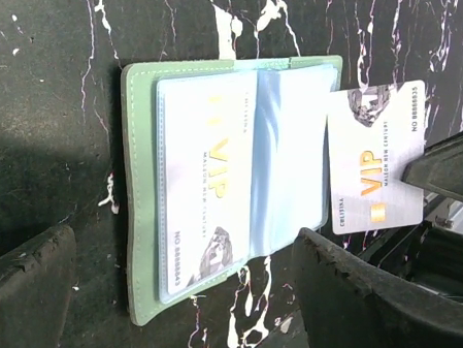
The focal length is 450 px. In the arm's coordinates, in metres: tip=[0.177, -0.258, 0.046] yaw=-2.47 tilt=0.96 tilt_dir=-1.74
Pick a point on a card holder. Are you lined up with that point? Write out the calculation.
Card holder: pixel (286, 188)
Where the gripper would land if lowered vertically: (132, 215)
Error right in the picture ≈ 0.097 m
Error up in the picture ≈ -0.011 m (as if seen from straight overhead; perspective puts the point's pixel above the landing spot)
Picture right, in the arm's axes = (cos(yaw), sin(yaw)) = (cos(-2.47), sin(-2.47)) = (-0.783, -0.622)
Picture up, in the arm's axes = (-sin(yaw), cos(yaw)) = (0.622, -0.783)
Move = error right × picture right + error up × picture up = 0.097 × (-0.783, -0.622) + (-0.011) × (0.622, -0.783) = (-0.083, -0.052) m
Target = tip + move = (0.177, -0.258) + (-0.083, -0.052) = (0.094, -0.310) m
Distance to move = √((-0.083)² + (-0.052)²) = 0.098 m
Lined up (within 0.02 m)? 0.098 ≥ 0.02, so no
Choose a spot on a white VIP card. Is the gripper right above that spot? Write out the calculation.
White VIP card: pixel (377, 113)
Where the gripper would land if lowered vertically: (132, 215)
Error right in the picture ≈ 0.149 m
Error up in the picture ≈ 0.026 m
Picture right, in the arm's axes = (cos(yaw), sin(yaw)) = (cos(-2.47), sin(-2.47)) = (-0.783, -0.622)
Picture up, in the arm's axes = (-sin(yaw), cos(yaw)) = (0.622, -0.783)
Move = error right × picture right + error up × picture up = 0.149 × (-0.783, -0.622) + 0.026 × (0.622, -0.783) = (-0.100, -0.113) m
Target = tip + move = (0.177, -0.258) + (-0.100, -0.113) = (0.077, -0.371) m
Distance to move = √((-0.100)² + (-0.113)²) = 0.151 m
Lined up (within 0.02 m)? 0.151 ≥ 0.02, so no
